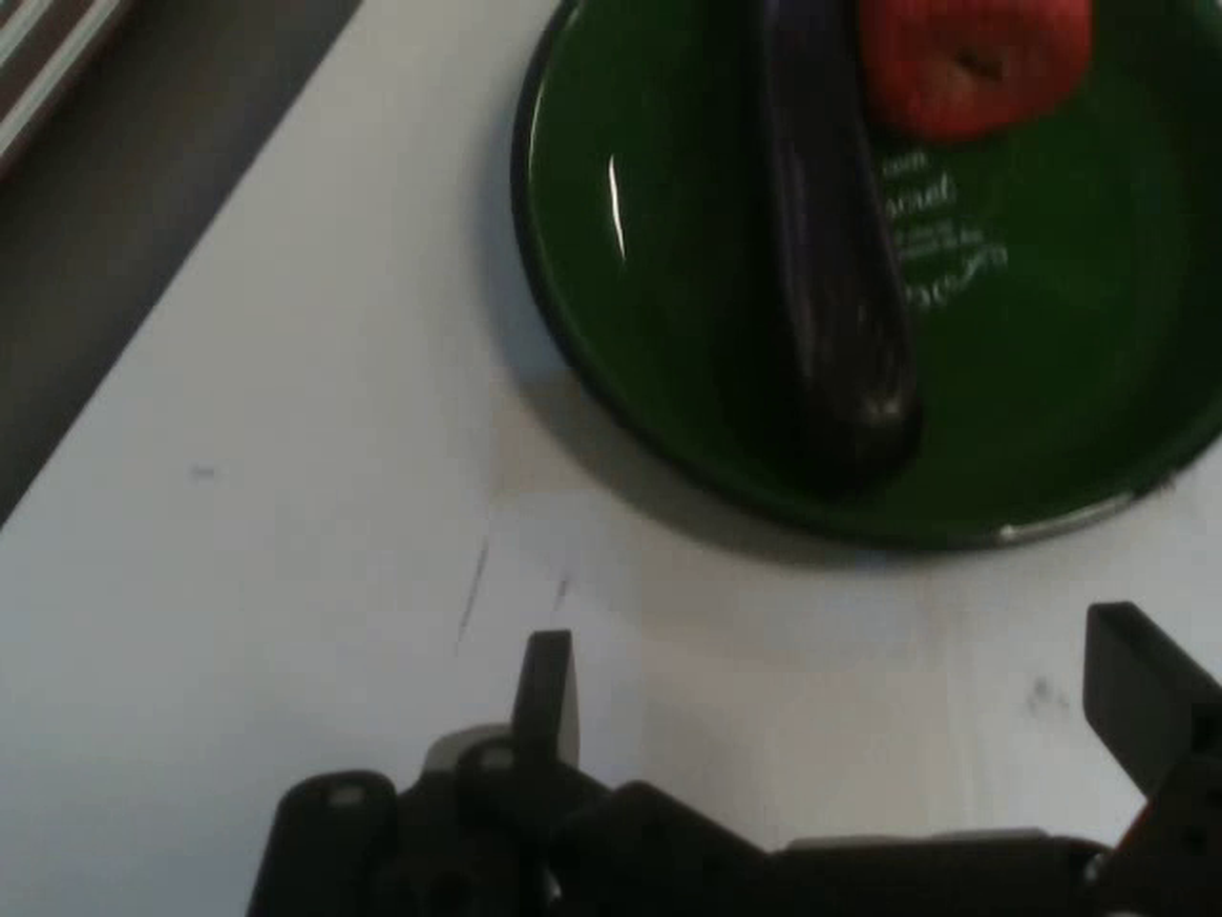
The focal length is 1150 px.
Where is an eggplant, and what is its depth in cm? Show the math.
Position in the image: (842, 285)
Opposite edges: (775, 248), (889, 234)
Size in pixels = sqrt((889 - 775)^2 + (248 - 234)^2) = 115 px
True size ≈ 3.0 cm
Distance from the camera = focal length * true size / size in pixels = 1150 * 3.0 / 115 = 30.0 cm
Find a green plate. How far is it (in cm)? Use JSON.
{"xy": [1058, 239], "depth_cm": 35.3}
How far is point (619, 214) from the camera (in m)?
0.35
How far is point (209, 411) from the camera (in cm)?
33.5
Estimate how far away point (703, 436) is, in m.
0.32
